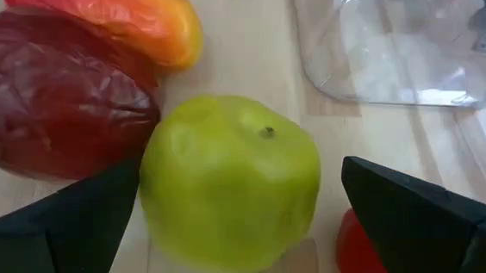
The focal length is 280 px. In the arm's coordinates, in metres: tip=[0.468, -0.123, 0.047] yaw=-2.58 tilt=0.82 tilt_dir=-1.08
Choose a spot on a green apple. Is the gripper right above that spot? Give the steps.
Green apple: pixel (230, 177)
Spot straight below the gripper: (244, 169)
Offset right in the picture ~ -0.008 m
Offset up in the picture ~ -0.008 m
Picture right, in the arm's axes = (cos(yaw), sin(yaw)) = (cos(-2.58), sin(-2.58)) = (-0.846, -0.533)
Picture up, in the arm's axes = (-sin(yaw), cos(yaw)) = (0.533, -0.846)
Move = offset right * picture right + offset up * picture up = -0.008 * (-0.846, -0.533) + (-0.008) * (0.533, -0.846) = (0.003, 0.011) m
Goal = tip + move = (0.468, -0.123) + (0.003, 0.011) = (0.471, -0.112) m
Distance to move = sqrt(0.003**2 + 0.011**2) = 0.011 m
Lined up (within 0.02 m)? 0.011 < 0.02, so yes
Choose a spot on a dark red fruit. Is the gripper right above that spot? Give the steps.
Dark red fruit: pixel (44, 96)
Spot straight below the gripper: (244, 169)
Offset right in the picture ~ -0.075 m
Offset up in the picture ~ 0.021 m
Picture right, in the arm's axes = (cos(yaw), sin(yaw)) = (cos(-2.58), sin(-2.58)) = (-0.846, -0.533)
Picture up, in the arm's axes = (-sin(yaw), cos(yaw)) = (0.533, -0.846)
Move = offset right * picture right + offset up * picture up = -0.075 * (-0.846, -0.533) + 0.021 * (0.533, -0.846) = (0.075, 0.022) m
Goal = tip + move = (0.468, -0.123) + (0.075, 0.022) = (0.543, -0.101) m
Distance to move = sqrt(0.075**2 + 0.022**2) = 0.078 m
Lined up (within 0.02 m)? 0.078 >= 0.02, so no
